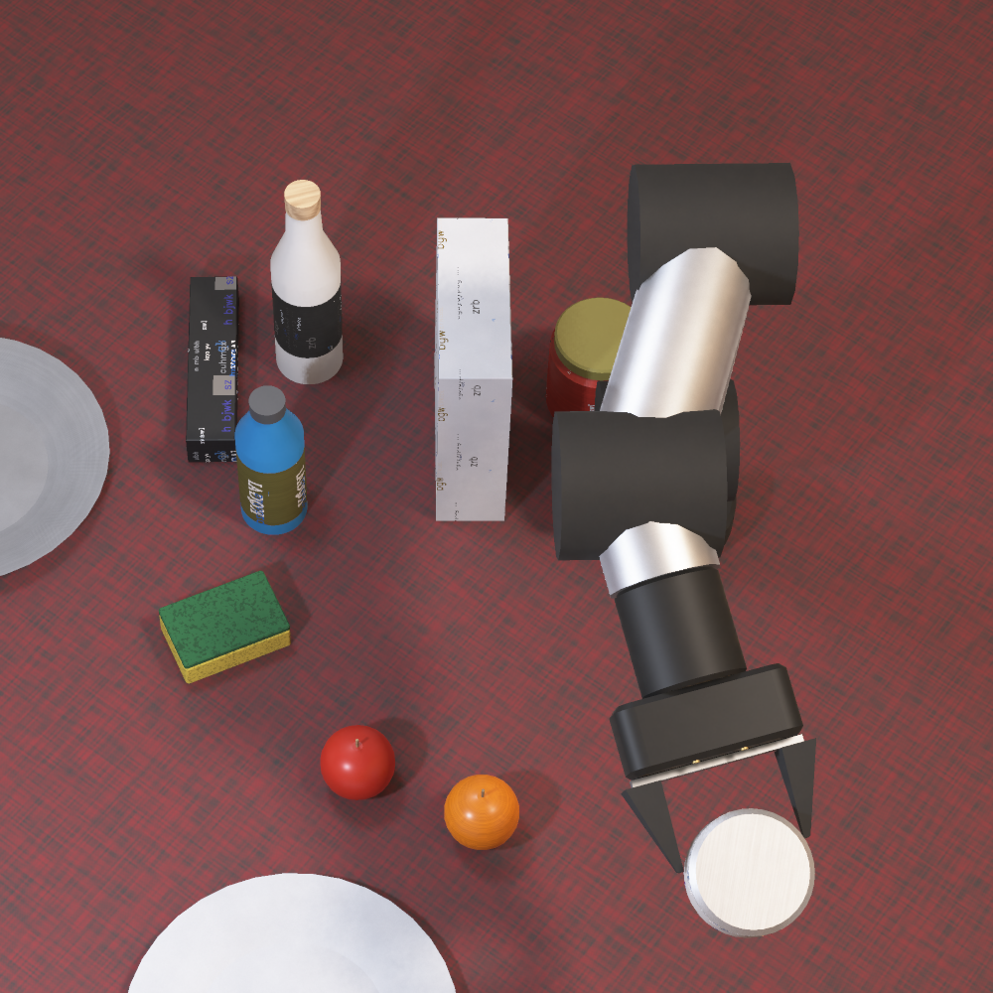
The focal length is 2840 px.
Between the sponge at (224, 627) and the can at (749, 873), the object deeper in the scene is the sponge.
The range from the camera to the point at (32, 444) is 8 ft.
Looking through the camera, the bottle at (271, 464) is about 8 ft away.
